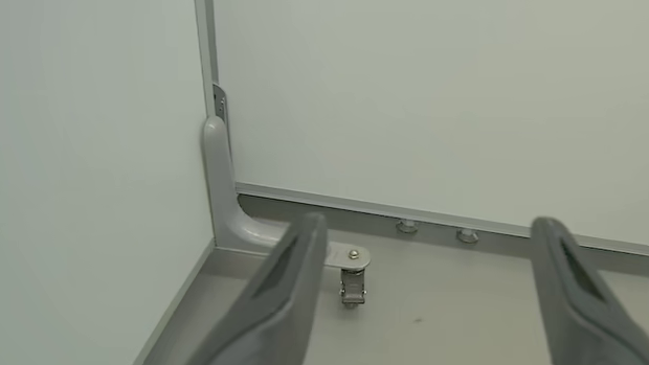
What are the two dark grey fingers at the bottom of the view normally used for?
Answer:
gripping and holding objects
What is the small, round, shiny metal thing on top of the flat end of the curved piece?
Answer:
a screw or bolt head
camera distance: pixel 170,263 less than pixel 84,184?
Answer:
no
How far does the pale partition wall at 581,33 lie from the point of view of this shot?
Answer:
553 millimetres
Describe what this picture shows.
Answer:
Two gripper jaws reach toward a corner where pale panels meet, with a curved light grey bracket standing at the corner and a small metal fitting under its end.
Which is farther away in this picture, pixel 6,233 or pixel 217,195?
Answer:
pixel 217,195
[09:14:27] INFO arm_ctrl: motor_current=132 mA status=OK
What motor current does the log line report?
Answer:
132 mA
